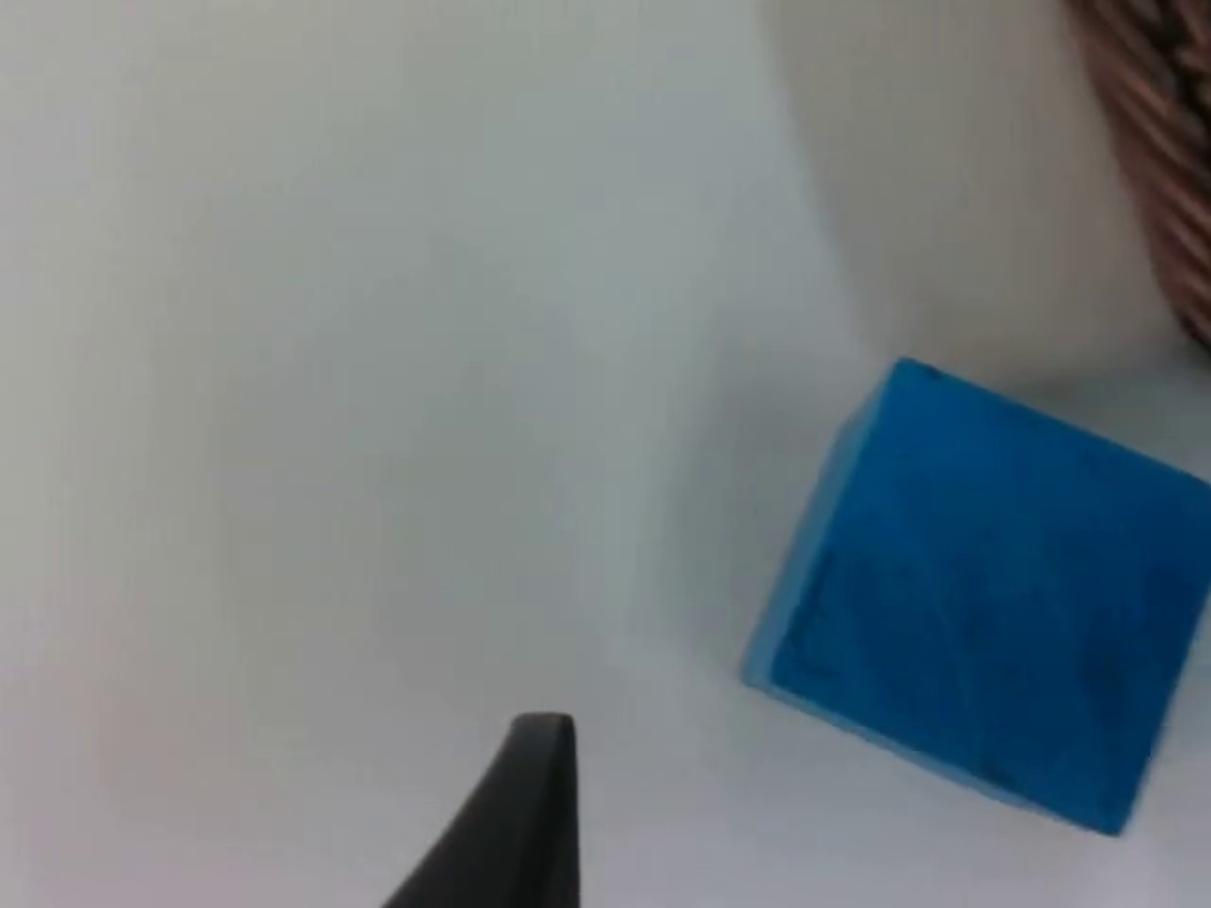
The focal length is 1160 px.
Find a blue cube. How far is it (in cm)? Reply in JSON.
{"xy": [984, 596], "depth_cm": 15.4}
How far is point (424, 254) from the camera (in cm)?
21.8
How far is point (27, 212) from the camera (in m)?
0.222
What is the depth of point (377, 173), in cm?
22.2
